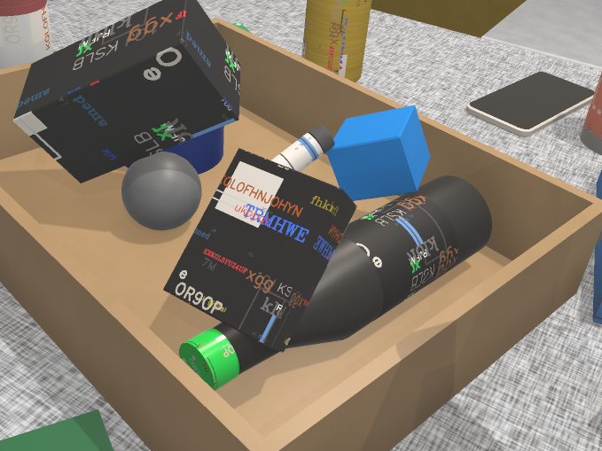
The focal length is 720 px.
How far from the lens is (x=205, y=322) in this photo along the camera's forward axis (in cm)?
44.6

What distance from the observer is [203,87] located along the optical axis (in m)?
0.451

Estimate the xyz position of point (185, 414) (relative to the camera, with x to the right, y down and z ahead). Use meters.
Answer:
(-0.052, 0.084, 0.320)

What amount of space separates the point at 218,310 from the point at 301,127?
30.0 centimetres

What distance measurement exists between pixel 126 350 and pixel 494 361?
226 mm

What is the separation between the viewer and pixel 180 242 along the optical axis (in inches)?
20.09

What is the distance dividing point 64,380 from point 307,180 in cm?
17.8

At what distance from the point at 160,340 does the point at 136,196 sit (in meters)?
0.178

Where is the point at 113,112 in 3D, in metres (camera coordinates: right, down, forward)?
(-0.122, -0.074, 0.464)

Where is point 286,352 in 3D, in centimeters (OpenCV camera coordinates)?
(-0.9, 7.6, 43.2)

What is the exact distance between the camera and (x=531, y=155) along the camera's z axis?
2.187ft

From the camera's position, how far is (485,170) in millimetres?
514

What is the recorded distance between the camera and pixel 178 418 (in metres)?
0.328

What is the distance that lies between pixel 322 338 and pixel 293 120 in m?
0.284

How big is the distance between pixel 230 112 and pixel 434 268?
166 millimetres

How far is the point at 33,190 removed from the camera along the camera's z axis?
21.54 inches

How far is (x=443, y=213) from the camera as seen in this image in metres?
0.466

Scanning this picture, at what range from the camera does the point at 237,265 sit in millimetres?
379
